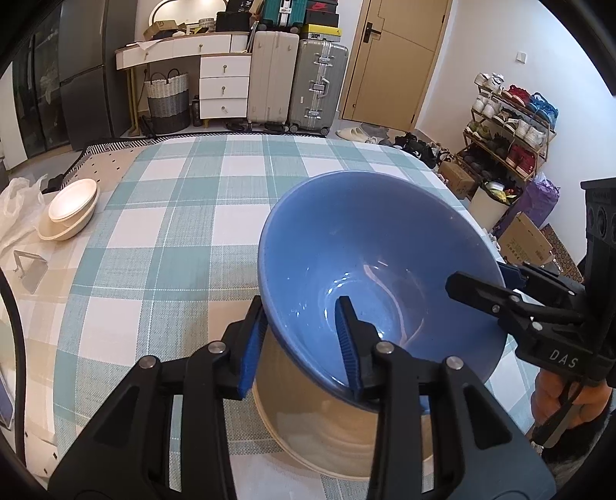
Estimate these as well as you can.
Prompt: i need the depth for point x=439, y=68
(in feet) Leave out the unit.
Response: 6.6

Prompt: How far back from the lens is point x=279, y=42 in feet? Leave out the unit.
Response: 4.4

Prompt: Okay, the blue bowl at pixel x=370, y=277 versus point x=464, y=117: which one's closer to the camera?
Response: blue bowl at pixel x=370, y=277

Prompt: Relative to the camera, is point x=335, y=228 nearer than point x=431, y=115? (Y/N)
Response: Y

Prompt: Between point x=392, y=306 and point x=408, y=115, what's closest to the camera?
Response: point x=392, y=306

Prompt: If you stretched a string from the blue bowl at pixel x=370, y=277 straight to point x=431, y=115, how long would it be in feet? Leave out the unit.
Response: 10.5

